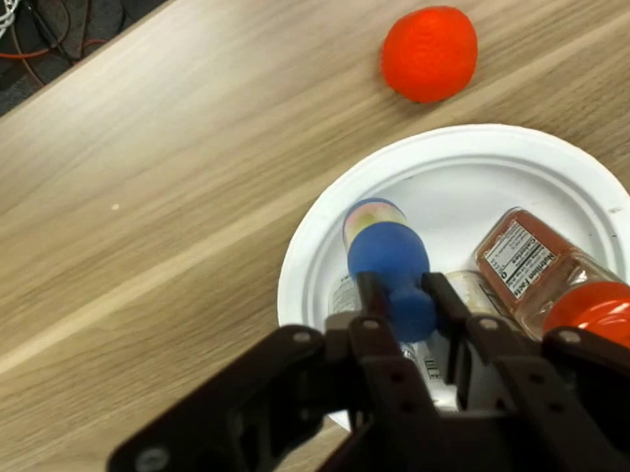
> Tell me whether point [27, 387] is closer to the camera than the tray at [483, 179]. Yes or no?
no
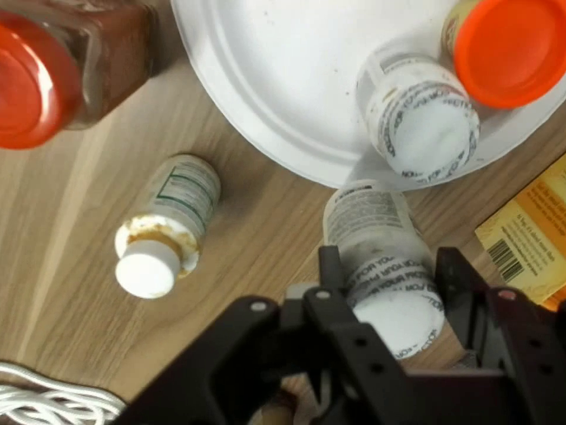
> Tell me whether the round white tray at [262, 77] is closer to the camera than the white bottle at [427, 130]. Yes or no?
no
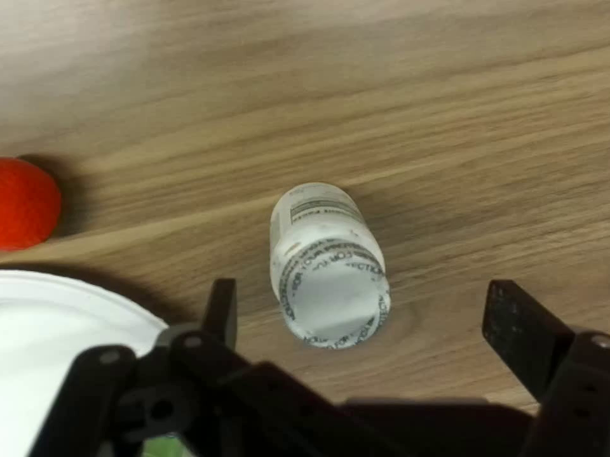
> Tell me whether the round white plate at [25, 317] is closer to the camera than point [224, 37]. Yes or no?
no
